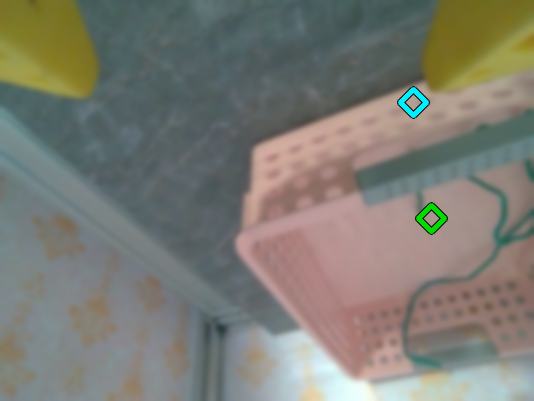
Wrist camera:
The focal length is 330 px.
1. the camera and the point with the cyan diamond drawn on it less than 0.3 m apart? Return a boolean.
True
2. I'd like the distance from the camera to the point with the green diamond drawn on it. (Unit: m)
Around 0.278 m
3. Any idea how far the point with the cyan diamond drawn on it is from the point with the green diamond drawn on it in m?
Around 0.139 m
